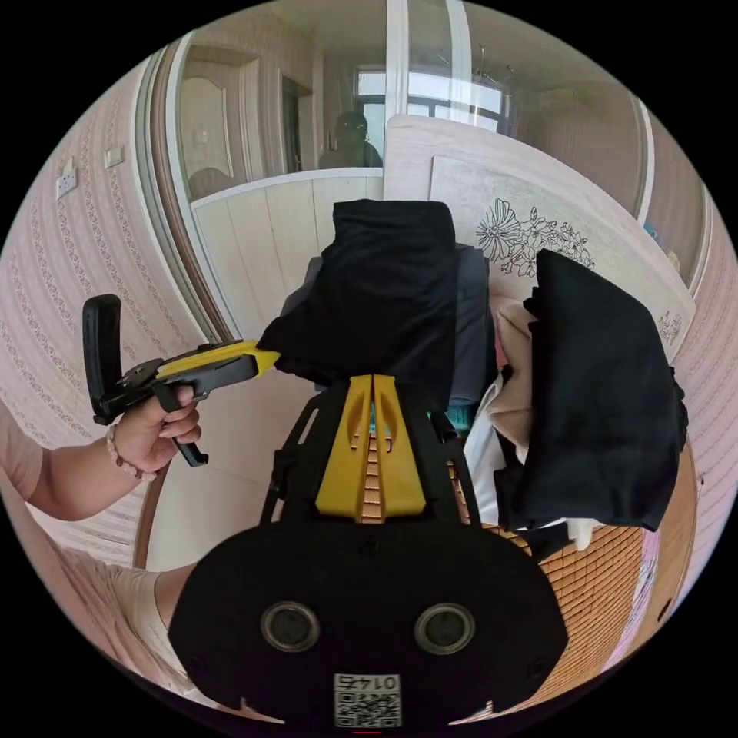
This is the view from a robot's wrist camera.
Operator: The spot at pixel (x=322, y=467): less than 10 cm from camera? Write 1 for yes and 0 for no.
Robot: 1
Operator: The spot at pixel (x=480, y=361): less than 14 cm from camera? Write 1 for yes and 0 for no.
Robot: 0
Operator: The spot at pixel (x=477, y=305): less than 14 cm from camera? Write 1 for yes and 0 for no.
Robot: 0
